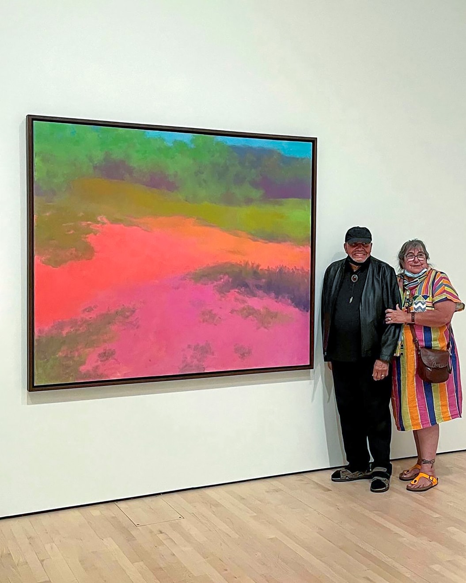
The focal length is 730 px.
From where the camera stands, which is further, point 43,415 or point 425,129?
point 425,129

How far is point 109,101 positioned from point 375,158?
5.31 ft

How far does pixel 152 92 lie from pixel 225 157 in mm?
497

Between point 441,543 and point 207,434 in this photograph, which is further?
point 207,434

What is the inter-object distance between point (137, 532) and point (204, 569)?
49cm

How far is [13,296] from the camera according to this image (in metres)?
3.44

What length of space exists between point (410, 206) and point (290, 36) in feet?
4.06

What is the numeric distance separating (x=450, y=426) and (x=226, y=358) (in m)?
1.70

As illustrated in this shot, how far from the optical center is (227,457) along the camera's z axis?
3.95 m

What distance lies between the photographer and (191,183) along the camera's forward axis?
375cm

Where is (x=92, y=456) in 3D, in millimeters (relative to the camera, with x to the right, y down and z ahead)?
(-705, 828, 3629)

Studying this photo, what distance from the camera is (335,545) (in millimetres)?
3131

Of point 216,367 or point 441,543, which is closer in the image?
point 441,543

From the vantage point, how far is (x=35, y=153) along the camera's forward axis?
11.1ft

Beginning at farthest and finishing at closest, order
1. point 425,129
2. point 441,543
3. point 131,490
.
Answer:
point 425,129, point 131,490, point 441,543

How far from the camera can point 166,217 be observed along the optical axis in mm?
3697

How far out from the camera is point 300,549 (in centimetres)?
308

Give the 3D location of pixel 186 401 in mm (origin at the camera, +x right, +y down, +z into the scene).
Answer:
(-245, 581, 3838)

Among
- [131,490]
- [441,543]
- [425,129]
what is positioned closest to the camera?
[441,543]

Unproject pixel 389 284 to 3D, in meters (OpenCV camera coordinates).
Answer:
(0.85, -0.04, 3.96)

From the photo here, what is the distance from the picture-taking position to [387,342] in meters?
3.89

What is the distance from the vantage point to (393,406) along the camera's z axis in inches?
163

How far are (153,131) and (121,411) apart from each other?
143 centimetres
